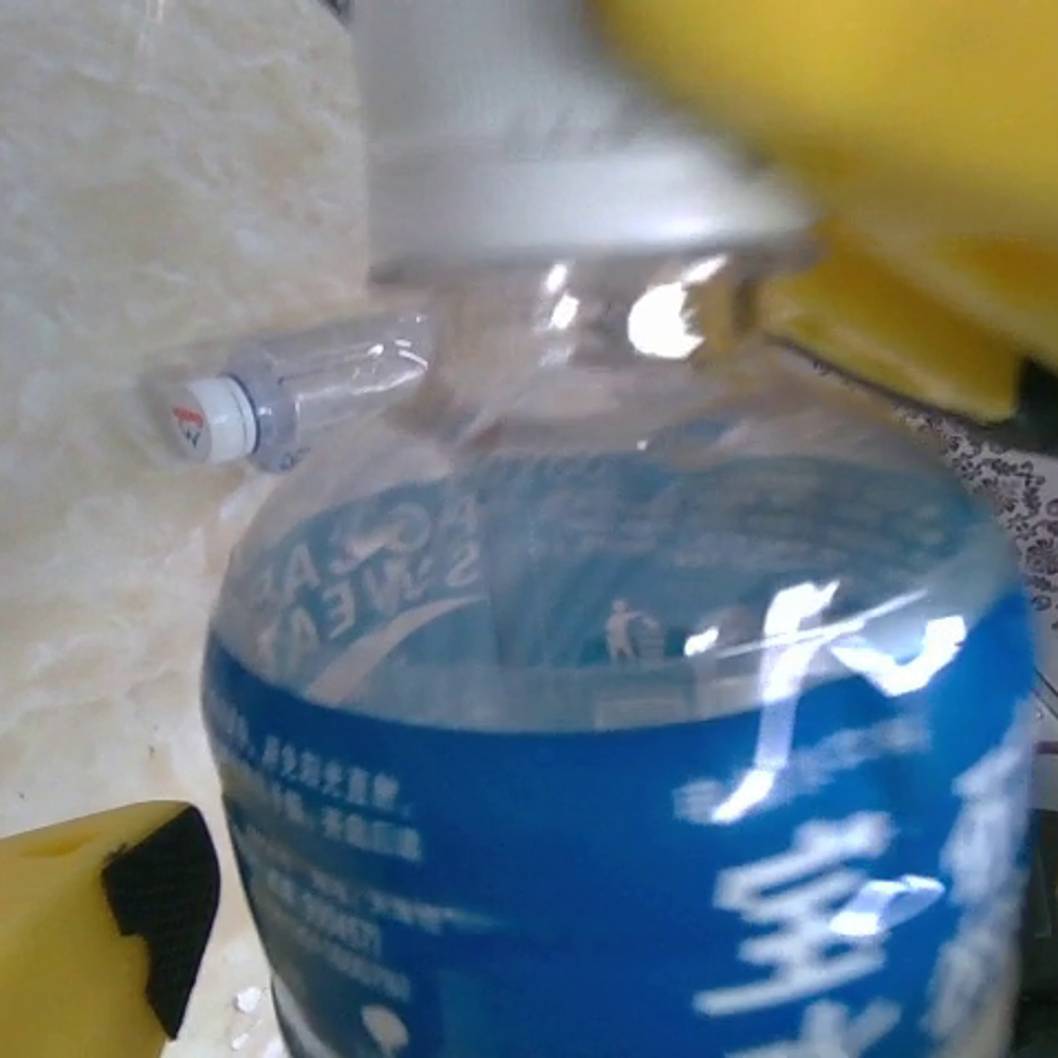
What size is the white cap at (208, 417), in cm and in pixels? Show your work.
Real size ≈ 3.2 cm
Endpoints: (202, 377), (216, 462)
Apparent size = √((216 − 202)² + (462 − 377)²) = 86 px
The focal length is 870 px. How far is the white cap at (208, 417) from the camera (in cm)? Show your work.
Depth = focal length × real size ÷ apparent size = 870 × 3.2 ÷ 86 = 32.4 cm
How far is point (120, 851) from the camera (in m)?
0.078
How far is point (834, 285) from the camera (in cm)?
8.5
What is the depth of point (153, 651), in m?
0.306
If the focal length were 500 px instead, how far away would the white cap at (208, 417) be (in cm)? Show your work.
Depth = focal length × real size ÷ apparent size = 500 × 3.2 ÷ 86 = 18.6 cm
